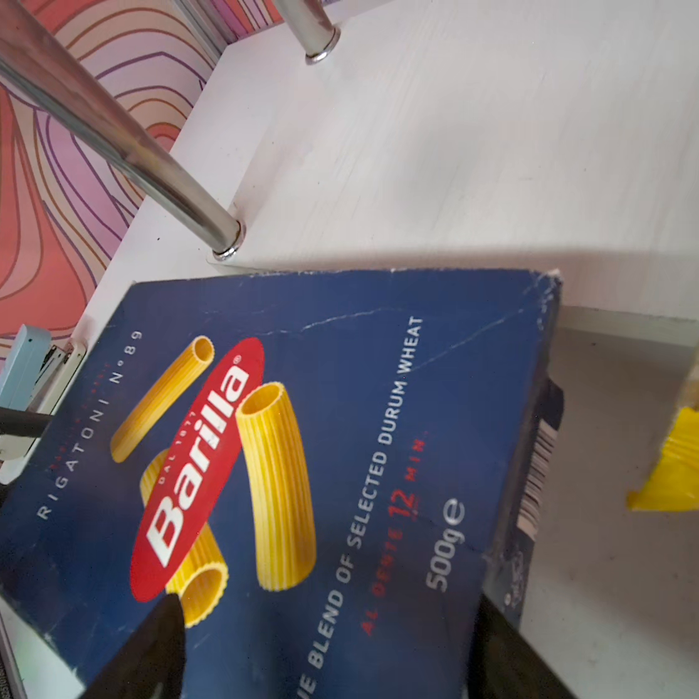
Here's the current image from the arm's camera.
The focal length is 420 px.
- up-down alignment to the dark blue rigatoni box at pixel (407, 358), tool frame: 3.8 cm up.
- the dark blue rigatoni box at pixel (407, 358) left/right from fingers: 2.8 cm right.
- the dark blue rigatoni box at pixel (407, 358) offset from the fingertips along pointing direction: 4.5 cm.
